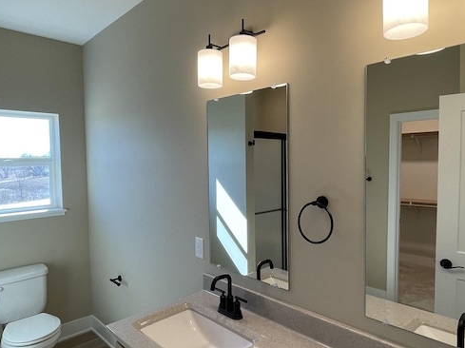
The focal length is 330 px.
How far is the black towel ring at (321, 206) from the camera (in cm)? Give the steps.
Opposite edges: (318, 196), (318, 245)
True size ≈ 19.6 cm
Apparent size = 245 − 196 = 49 px
Distance = focal length × true size / apparent size = 330 × 19.6 / 49 = 132.0 cm
